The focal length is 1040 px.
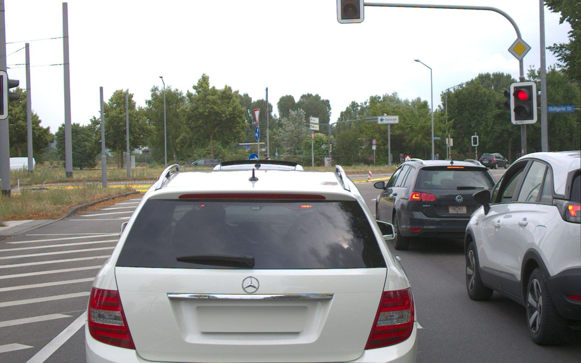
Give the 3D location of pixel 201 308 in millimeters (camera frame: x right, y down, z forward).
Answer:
(-401, 601, 4804)

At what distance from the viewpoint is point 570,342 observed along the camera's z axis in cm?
810

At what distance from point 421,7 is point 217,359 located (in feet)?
68.4

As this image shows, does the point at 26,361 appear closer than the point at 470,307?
Yes

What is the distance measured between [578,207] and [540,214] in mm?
655

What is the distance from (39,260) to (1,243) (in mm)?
2845

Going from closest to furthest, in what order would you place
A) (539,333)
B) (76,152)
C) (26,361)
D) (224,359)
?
(224,359) → (26,361) → (539,333) → (76,152)

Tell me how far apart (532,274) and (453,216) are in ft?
23.3

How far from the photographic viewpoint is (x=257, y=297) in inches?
188

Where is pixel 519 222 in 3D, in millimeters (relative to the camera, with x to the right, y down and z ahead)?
(2065, 395, 9290)

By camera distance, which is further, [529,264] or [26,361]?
[529,264]

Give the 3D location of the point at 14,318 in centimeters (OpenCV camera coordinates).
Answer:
(-256, 131, 966)

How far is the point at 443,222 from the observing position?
15.8m

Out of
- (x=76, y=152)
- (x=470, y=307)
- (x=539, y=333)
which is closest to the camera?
(x=539, y=333)

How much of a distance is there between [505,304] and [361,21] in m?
14.8

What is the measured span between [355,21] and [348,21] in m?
0.17

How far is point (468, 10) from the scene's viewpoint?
24.6 metres

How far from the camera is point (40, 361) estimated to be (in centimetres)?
766

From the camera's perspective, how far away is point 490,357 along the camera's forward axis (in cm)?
802

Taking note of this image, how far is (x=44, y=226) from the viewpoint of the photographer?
70.0 feet

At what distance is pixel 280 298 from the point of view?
479 cm

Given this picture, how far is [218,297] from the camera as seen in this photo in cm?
478

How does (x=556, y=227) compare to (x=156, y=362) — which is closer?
(x=156, y=362)
